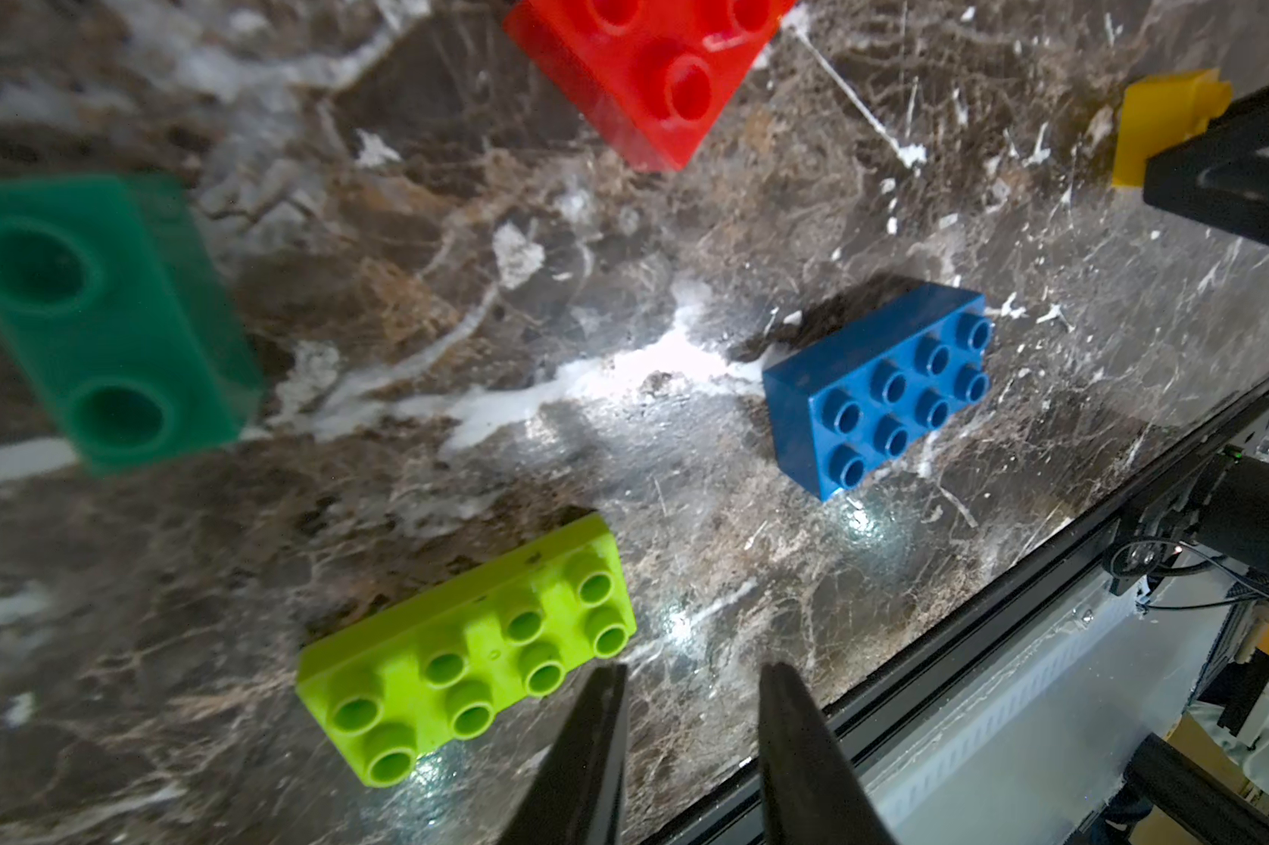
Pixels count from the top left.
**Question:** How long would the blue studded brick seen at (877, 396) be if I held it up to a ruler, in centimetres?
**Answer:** 7.1 cm.

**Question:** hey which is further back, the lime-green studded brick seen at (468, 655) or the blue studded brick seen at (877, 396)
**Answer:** The blue studded brick.

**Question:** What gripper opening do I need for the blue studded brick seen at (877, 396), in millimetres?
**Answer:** 35 mm.

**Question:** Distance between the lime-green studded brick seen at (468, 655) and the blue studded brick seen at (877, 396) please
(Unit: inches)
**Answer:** 4.3 in.

